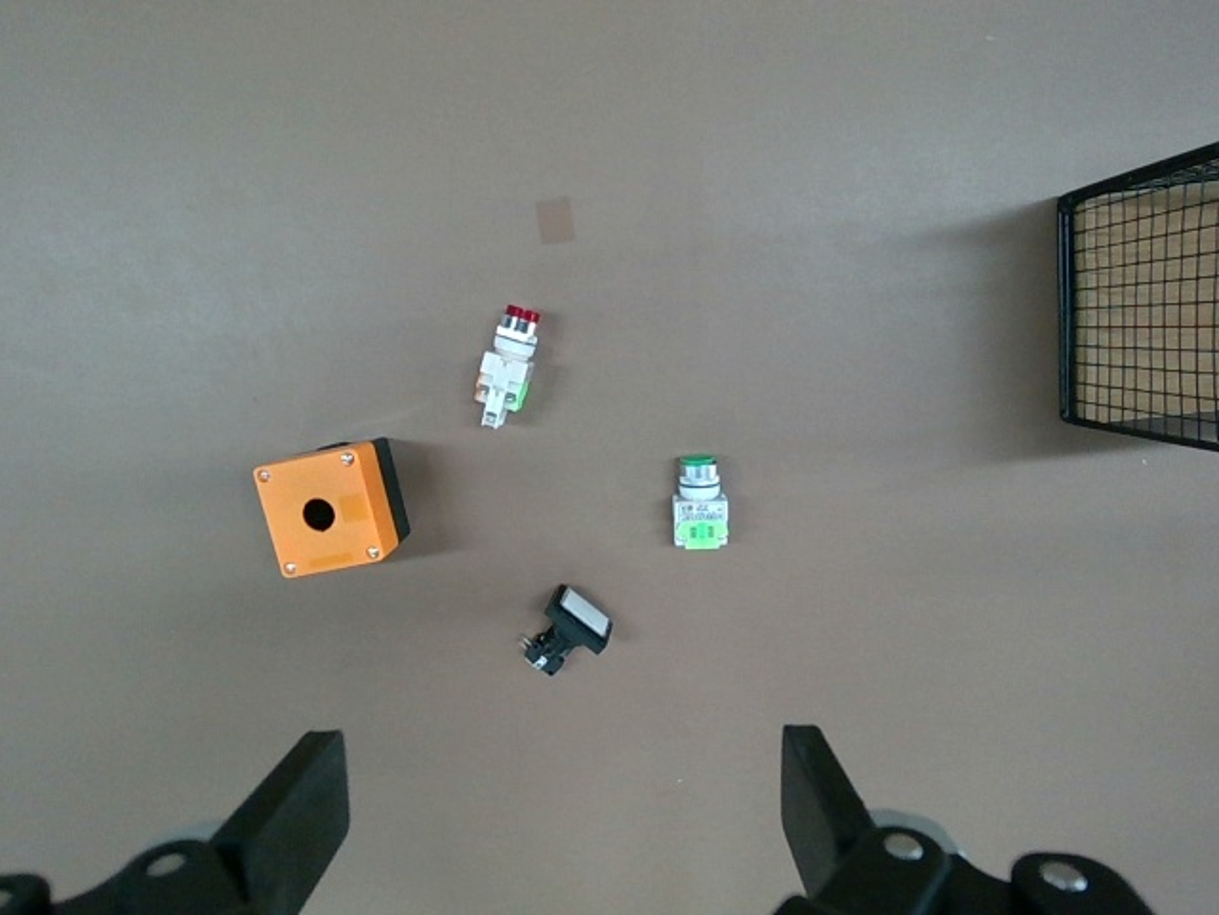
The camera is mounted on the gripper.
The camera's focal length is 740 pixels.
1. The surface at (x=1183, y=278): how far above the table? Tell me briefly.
Measured up from the table, the surface at (x=1183, y=278) is at 0.8 in.
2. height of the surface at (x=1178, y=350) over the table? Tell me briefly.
Measured up from the table, the surface at (x=1178, y=350) is at 0.8 in.
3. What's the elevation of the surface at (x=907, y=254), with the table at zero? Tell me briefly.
Measured up from the table, the surface at (x=907, y=254) is at 0.0 in.
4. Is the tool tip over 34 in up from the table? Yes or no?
No.
